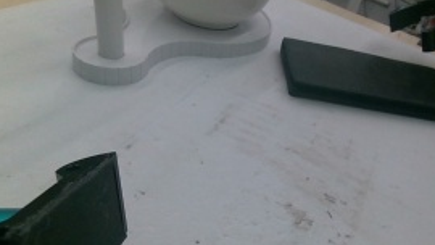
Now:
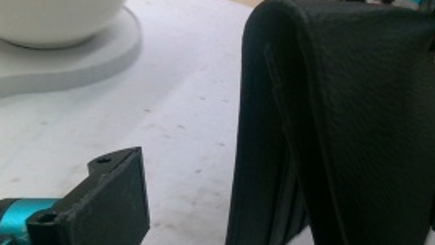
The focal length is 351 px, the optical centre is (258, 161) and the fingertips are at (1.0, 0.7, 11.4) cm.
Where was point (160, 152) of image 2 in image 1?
[286, 108]
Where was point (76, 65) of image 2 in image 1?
[229, 41]
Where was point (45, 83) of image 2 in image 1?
[208, 50]
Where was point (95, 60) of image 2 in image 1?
[242, 40]
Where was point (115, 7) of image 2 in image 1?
[261, 5]
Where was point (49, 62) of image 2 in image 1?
[210, 36]
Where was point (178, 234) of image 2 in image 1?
[302, 158]
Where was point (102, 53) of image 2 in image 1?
[245, 37]
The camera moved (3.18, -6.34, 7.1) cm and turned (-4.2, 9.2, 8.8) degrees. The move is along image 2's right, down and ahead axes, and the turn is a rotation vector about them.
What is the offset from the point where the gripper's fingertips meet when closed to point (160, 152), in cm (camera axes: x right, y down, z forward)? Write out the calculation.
Match in image 1: (286, 108)
Lens distortion: small
With the camera's turn undone = (286, 108) rotated by (4.2, -9.2, -8.8) degrees = (219, 82)
Parallax in y = 82 - 152 = -70 px
Pixels from centre = 82 - 161 = -79 px
Depth = (focal length * move down - pixels from centre * move ahead) / parallax = (351 * (-6.34) - (-79) * 7.1) / (-70) = (-2225.34 - (-560.9)) / (-70) = -1664.44 / (-70) = 23.8 cm
Right of the camera = (x - centre x) * depth / focal length = (160 - 258) * 23.8 / 351 = -6.6 cm
Down from the camera = (y - centre y) * depth / focal length = (152 - 161) * 23.8 / 351 = -0.6 cm
Offset = (right, down, depth) - fingertips = (-6.6, -0.6, 23.8) - (1.0, 0.7, 11.4) = (-7.6, -1.3, 12.4) cm
If I closed now, would that point be between the fingertips? no
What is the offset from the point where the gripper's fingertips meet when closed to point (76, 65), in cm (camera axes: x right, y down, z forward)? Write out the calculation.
Match in image 1: (229, 41)
Lens distortion: small
With the camera's turn undone = (229, 41) rotated by (4.2, -9.2, -8.8) degrees = (148, 18)
Parallax in x = 148 - 76 = 72 px
Pixels from centre = 148 - 258 = -110 px
Depth = (focal length * move right - pixels from centre * move ahead) / parallax = (351 * 3.18 - (-110) * 7.1) / 72 = (1116.18 - (-781)) / 72 = 1897.18 / 72 = 26.3 cm
Right of the camera = (x - centre x) * depth / focal length = (76 - 258) * 26.3 / 351 = -13.6 cm
Down from the camera = (y - centre y) * depth / focal length = (65 - 161) * 26.3 / 351 = -7.2 cm
Offset = (right, down, depth) - fingertips = (-13.6, -7.2, 26.3) - (1.0, 0.7, 11.4) = (-14.6, -7.9, 14.9) cm
If I closed now, would that point be between the fingertips? no
